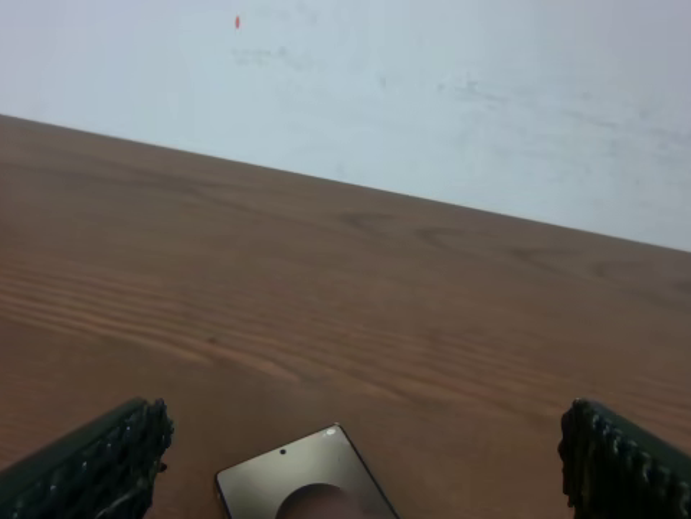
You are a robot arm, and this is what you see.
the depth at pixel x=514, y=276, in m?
0.483 metres
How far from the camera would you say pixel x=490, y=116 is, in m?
0.557 metres
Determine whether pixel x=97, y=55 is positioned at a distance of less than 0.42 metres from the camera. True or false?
false
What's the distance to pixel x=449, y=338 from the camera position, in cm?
38.1 centimetres
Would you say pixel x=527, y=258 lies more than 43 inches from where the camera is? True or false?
false
